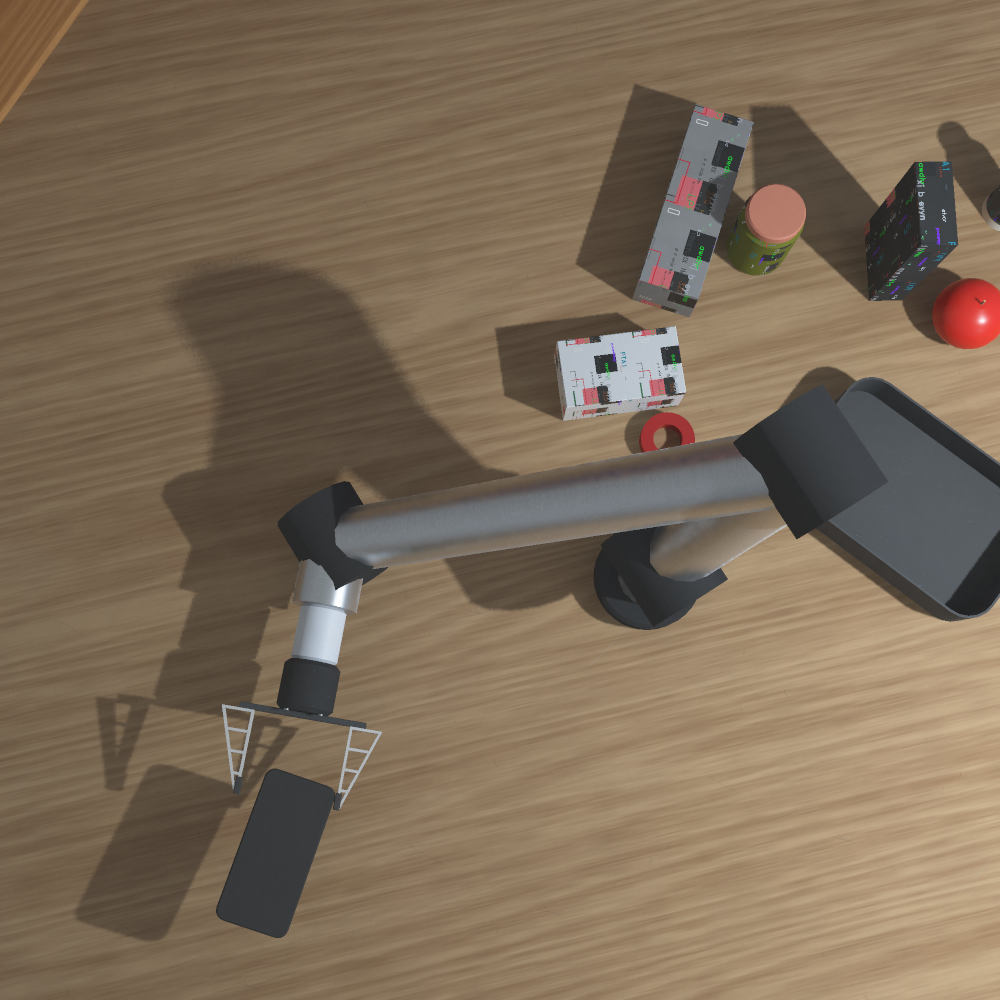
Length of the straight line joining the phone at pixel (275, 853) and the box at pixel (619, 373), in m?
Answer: 0.60 m
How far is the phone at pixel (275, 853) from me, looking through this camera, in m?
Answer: 1.31 m
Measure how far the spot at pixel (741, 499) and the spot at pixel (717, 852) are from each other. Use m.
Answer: 0.49 m
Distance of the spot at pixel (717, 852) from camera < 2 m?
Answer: Yes
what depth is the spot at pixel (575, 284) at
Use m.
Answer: 1.51 m
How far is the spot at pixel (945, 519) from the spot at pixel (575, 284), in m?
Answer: 0.48 m
